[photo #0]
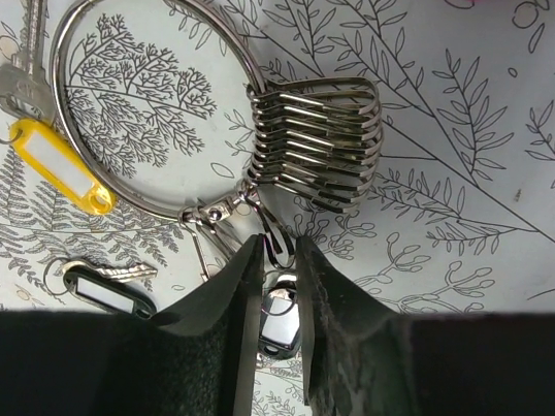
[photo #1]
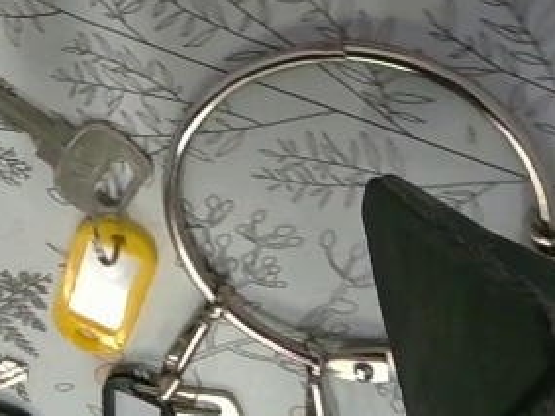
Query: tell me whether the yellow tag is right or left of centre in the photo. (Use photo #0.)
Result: left
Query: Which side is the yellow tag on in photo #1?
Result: left
